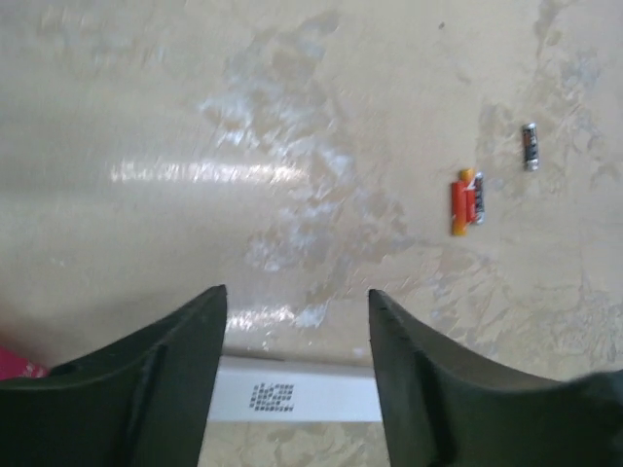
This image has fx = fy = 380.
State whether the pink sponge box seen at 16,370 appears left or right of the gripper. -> I'm going with left.
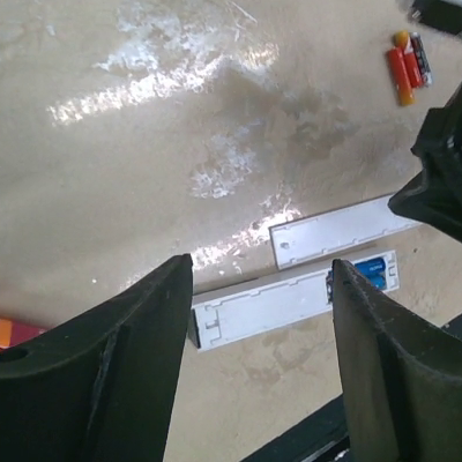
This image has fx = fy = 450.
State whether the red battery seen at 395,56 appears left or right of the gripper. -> I'm going with right.
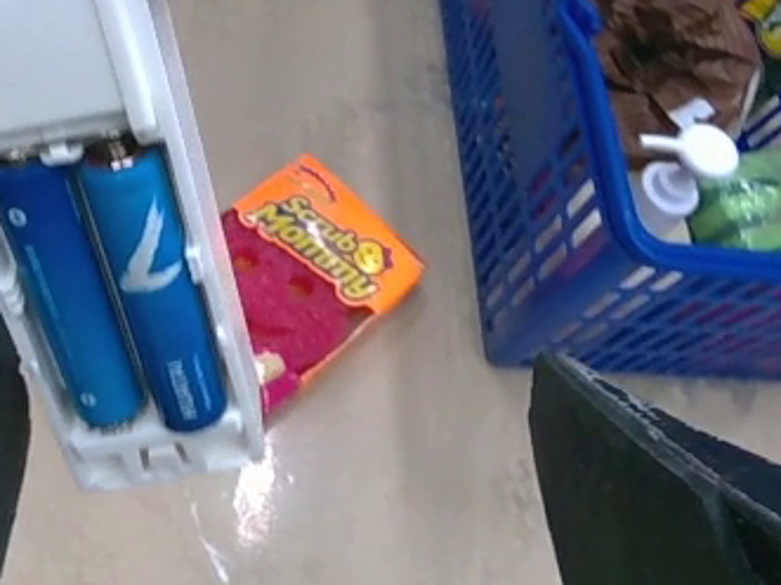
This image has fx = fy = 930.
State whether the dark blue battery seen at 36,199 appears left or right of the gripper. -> I'm going with left.
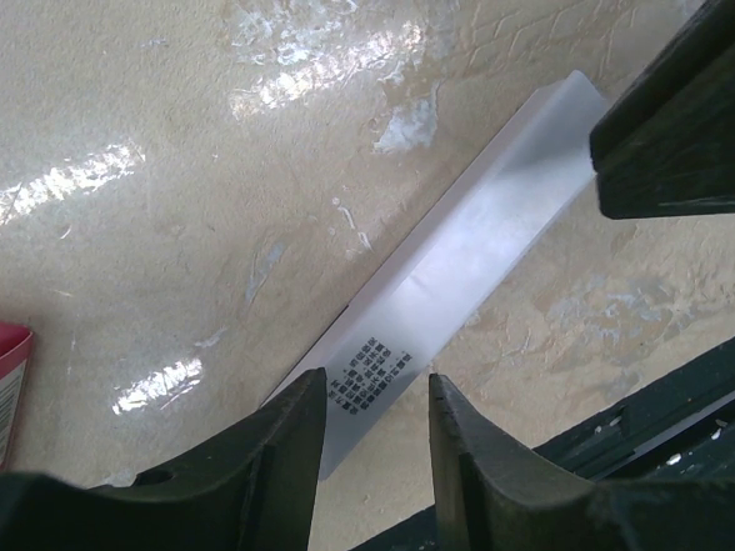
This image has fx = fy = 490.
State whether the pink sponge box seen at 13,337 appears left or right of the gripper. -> I'm going with left.
